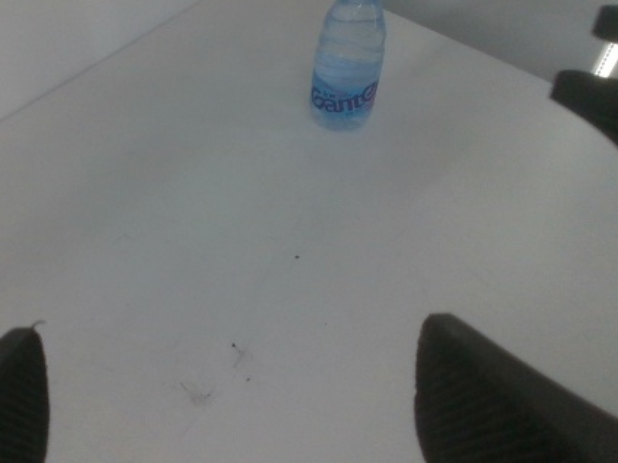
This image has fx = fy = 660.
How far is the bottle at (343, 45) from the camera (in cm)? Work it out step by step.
Real size ≈ 6.1 cm
Edges: (318, 41), (382, 52)
Apparent size = √((382 - 318)² + (52 - 41)²) = 65 px
Depth = focal length · real size / apparent size = 660 · 6.1 / 65 = 61.9 cm
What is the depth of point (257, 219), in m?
0.60
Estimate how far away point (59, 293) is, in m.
0.56
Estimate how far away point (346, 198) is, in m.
0.62
